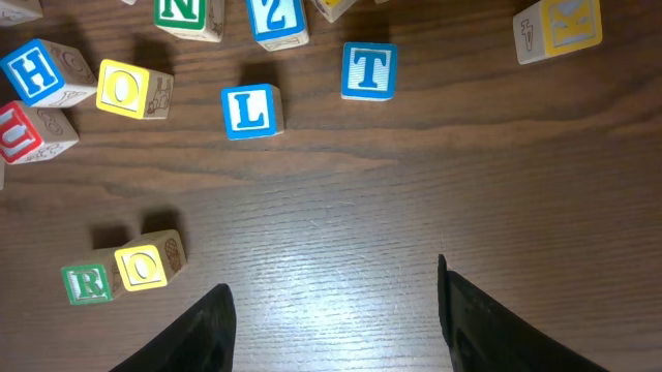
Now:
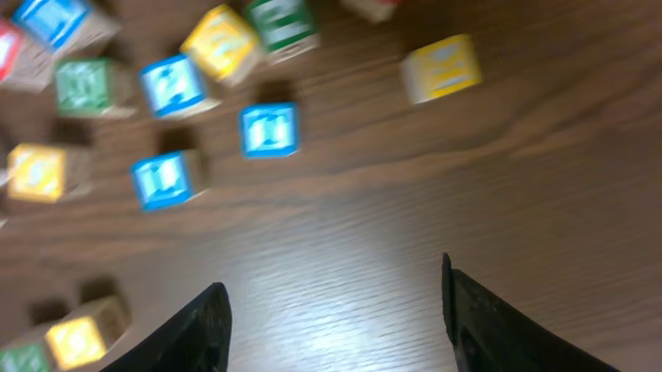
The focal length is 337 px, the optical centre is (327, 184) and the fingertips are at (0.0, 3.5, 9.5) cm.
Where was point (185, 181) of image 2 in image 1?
[270, 116]
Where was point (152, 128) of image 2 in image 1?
[237, 59]
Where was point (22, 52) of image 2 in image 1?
out of view
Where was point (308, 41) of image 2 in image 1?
out of view
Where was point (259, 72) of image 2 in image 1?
[358, 11]
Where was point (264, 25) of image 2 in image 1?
out of view
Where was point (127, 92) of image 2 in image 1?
[218, 16]
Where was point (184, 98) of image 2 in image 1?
[285, 25]
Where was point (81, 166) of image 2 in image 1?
[161, 91]
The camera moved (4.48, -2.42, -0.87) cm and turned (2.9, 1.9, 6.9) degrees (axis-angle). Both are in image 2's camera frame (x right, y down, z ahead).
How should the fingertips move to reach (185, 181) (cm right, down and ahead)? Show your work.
Same point in image 1: (270, 116)
Lens distortion: small
With the camera's turn undone = (270, 116) rotated by (-2.9, -1.9, -6.9) degrees = (252, 141)
Shift in x = 252 - 185 = 67 px
Pixels from centre = 252 - 327 = -75 px
Depth = (focal length * move right - pixels from centre * move ahead) / shift = (337 * 4.48 - (-75) * (-0.87)) / 67 = (1509.76 - 65.25) / 67 = 1444.51 / 67 = 21.6 cm
Right of the camera = (x - centre x) * depth / focal length = (185 - 327) * 21.6 / 337 = -9.1 cm
Down from the camera = (y - centre y) * depth / focal length = (181 - 184) * 21.6 / 337 = -0.2 cm
Offset = (right, down, depth) - fingertips = (-9.1, -0.2, 21.6) - (0.0, 3.5, 9.5) = (-9.1, -3.7, 12.1) cm
Would closing now pinch that exact spot? no
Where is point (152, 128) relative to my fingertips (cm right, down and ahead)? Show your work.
Same point in image 1: (237, 59)
Lens distortion: small
With the camera's turn undone = (237, 59) rotated by (-2.9, -1.9, -6.9) degrees = (213, 89)
Shift in x = 213 - 152 = 61 px
Pixels from centre = 213 - 327 = -114 px
Depth = (focal length * move right - pixels from centre * move ahead) / shift = (337 * 4.48 - (-114) * (-0.87)) / 61 = (1509.76 - 99.18) / 61 = 1410.58 / 61 = 23.1 cm
Right of the camera = (x - centre x) * depth / focal length = (152 - 327) * 23.1 / 337 = -12.0 cm
Down from the camera = (y - centre y) * depth / focal length = (128 - 184) * 23.1 / 337 = -3.8 cm
Offset = (right, down, depth) - fingertips = (-12.0, -3.8, 23.1) - (0.0, 3.5, 9.5) = (-12.0, -7.3, 13.6) cm
Would closing now pinch that exact spot? no
